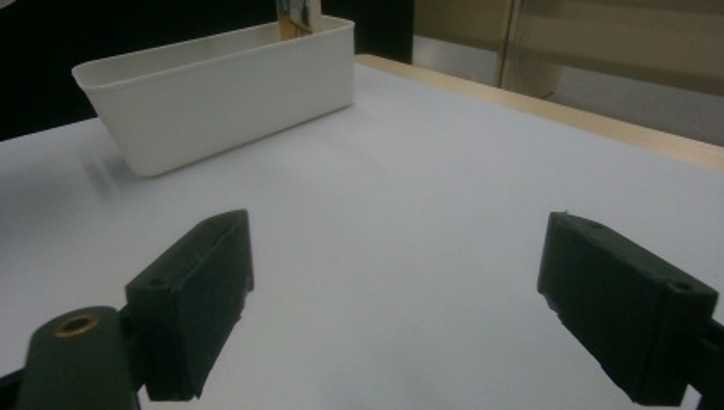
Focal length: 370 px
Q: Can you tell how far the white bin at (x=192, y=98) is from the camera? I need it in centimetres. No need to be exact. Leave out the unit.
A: 34
